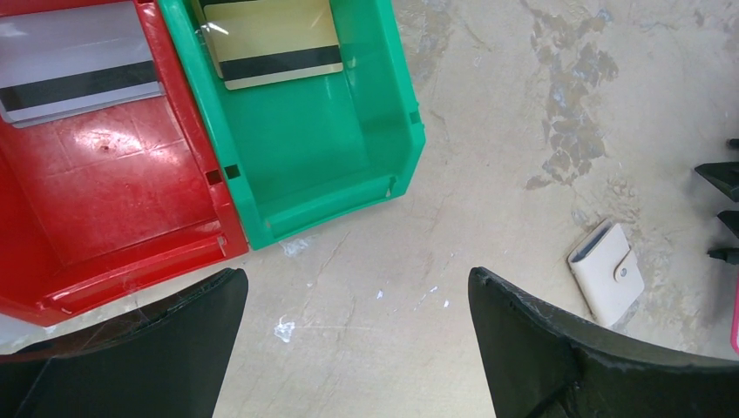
In this picture, the green bin at pixel column 316, row 137 is left of the gripper or right?
left
right of the claw: the gold credit card at pixel column 273, row 41? (yes/no)
no
How deep is the gold credit card at pixel column 273, row 41 relative to the fingertips, in the gripper's pointing direction (cm)? Just the number.
18.0
